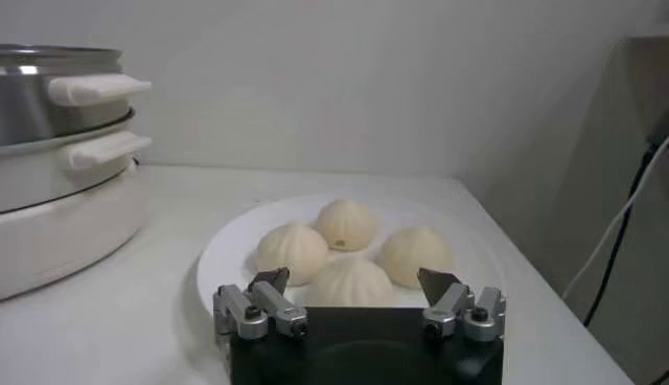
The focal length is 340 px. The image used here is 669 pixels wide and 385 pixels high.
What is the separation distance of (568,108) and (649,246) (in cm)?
34.0

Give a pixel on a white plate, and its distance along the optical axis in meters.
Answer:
(225,267), 0.362 meters

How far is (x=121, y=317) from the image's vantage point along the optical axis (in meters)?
0.314

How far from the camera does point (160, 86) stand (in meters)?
0.642

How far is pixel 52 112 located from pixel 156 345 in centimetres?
22.5

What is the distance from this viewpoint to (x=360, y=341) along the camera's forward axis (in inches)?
5.60

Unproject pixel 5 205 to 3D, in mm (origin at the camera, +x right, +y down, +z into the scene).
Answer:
(-289, 10, 296)

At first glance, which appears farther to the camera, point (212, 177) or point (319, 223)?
point (212, 177)

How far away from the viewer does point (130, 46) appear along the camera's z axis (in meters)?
0.615

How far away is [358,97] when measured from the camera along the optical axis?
25.45 inches

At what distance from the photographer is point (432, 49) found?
0.611 m

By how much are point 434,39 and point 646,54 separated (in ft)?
1.267

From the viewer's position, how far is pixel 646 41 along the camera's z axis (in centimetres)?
59.8

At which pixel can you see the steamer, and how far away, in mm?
[51,136], 305 mm

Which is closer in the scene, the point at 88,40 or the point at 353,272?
the point at 353,272

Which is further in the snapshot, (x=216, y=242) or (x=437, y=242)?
(x=216, y=242)

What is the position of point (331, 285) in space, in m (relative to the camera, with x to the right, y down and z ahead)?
(-0.006, 0.080, 0.300)

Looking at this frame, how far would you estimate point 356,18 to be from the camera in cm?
59.2

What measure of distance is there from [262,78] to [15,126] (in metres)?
0.407
